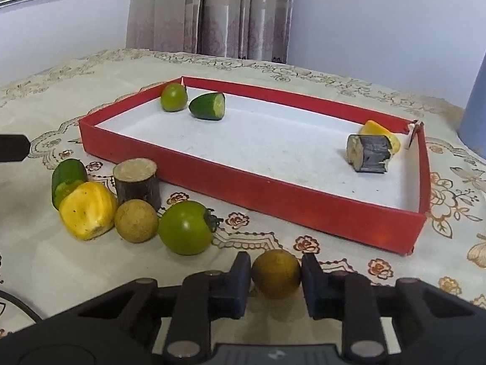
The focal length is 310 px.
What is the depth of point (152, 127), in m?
0.332
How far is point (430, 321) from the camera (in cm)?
6.2
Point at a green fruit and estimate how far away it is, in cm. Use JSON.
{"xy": [174, 97], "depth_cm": 36.4}
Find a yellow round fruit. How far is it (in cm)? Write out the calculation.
Pixel: (276, 270)
Edges: (275, 249), (276, 299)
Size in the image = sqrt((276 - 275)^2 + (299 - 249)^2) = 50 px
Actual size: about 2.2 cm
Depth = focal length * actual size / size in the image = 310 * 2.2 / 50 = 13.6 cm
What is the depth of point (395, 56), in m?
1.058
